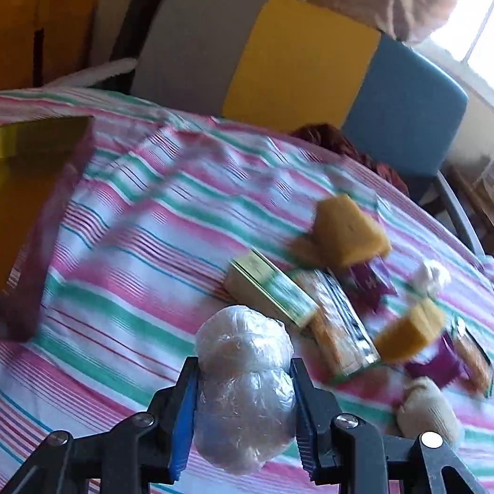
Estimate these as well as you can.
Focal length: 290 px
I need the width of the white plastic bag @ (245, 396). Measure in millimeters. 35 mm
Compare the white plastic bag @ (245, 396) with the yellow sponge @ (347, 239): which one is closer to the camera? the white plastic bag
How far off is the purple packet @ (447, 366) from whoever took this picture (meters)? 0.226 m
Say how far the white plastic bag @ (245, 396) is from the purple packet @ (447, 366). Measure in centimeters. 24.2 cm
